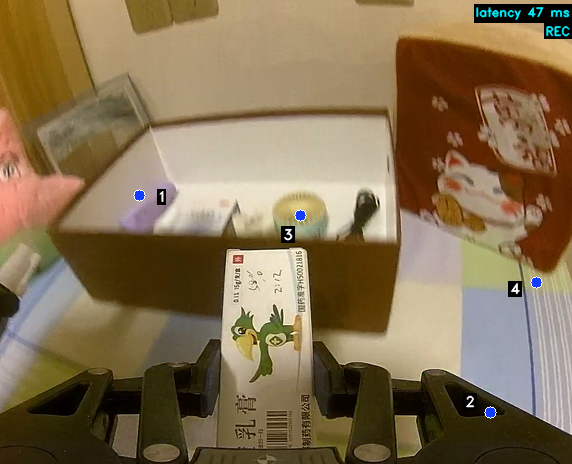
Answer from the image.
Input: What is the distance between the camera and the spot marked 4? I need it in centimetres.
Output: 33.2
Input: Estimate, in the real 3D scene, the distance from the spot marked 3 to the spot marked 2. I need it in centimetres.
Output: 35.2
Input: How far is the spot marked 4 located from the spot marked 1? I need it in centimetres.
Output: 53.0
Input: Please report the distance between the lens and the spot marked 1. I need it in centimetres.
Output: 48.7
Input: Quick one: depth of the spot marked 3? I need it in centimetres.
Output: 41.1
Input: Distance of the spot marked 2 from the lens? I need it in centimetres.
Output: 6.6
